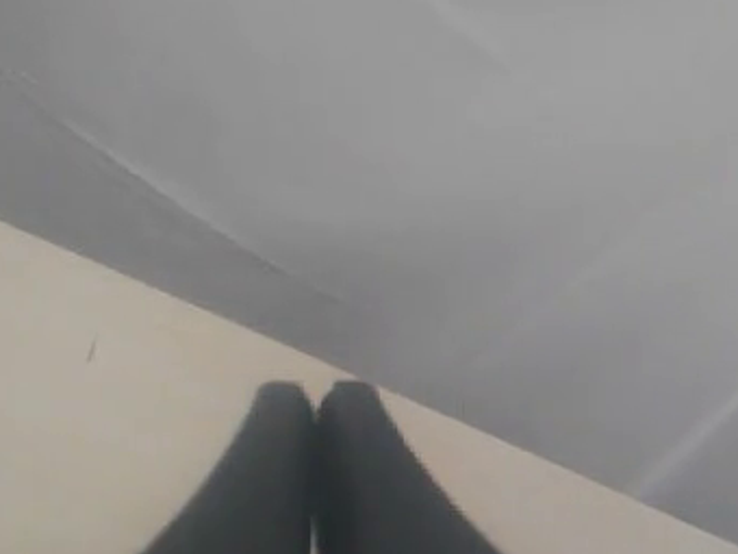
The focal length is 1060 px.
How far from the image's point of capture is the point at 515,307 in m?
1.127

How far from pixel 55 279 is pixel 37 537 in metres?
0.177

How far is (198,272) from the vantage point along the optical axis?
1.025 meters

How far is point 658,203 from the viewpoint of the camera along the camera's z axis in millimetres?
1073

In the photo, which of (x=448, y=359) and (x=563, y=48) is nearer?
(x=563, y=48)

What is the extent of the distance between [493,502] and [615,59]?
0.419 m

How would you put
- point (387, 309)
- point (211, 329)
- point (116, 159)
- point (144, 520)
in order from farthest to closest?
1. point (387, 309)
2. point (116, 159)
3. point (211, 329)
4. point (144, 520)

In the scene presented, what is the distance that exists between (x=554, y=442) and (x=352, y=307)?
1.104ft

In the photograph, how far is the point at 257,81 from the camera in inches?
35.42

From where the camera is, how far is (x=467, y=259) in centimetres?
107.4

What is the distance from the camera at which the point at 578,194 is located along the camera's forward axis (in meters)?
1.047

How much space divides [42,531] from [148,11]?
483mm

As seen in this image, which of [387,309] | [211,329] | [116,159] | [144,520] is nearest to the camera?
[144,520]

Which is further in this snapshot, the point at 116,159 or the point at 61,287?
the point at 116,159

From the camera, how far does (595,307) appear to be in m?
1.149

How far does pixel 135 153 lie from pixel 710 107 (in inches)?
21.03

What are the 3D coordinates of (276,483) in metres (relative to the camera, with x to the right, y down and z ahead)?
(-0.008, 0.017, 0.091)

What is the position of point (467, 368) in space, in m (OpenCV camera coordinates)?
(0.106, 0.098, 1.169)

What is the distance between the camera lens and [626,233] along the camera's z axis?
109.1 cm

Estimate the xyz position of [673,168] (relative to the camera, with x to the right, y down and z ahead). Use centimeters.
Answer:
(29.6, -10.6, 104.8)

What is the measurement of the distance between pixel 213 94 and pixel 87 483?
1.499 feet

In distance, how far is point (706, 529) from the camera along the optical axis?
1.432 meters

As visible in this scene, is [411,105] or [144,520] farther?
[411,105]
